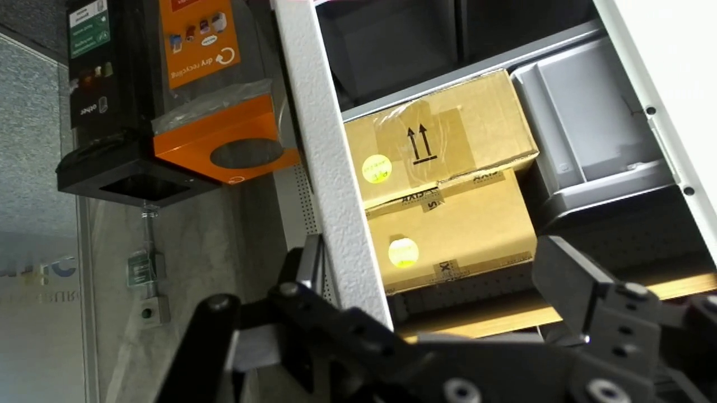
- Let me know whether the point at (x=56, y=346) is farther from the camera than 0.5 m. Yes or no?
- Yes
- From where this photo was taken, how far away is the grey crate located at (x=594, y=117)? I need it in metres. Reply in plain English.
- The grey crate located at (x=594, y=117) lies at roughly 0.728 m from the camera.
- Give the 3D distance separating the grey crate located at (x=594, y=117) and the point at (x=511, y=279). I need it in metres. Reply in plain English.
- As the crow flies, the grey crate located at (x=594, y=117) to the point at (x=511, y=279) is 0.398 m.
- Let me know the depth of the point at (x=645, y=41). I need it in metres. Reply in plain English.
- The camera sees the point at (x=645, y=41) at a depth of 0.670 m.
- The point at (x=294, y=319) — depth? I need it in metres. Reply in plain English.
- In camera coordinates, the point at (x=294, y=319) has a depth of 0.100 m.
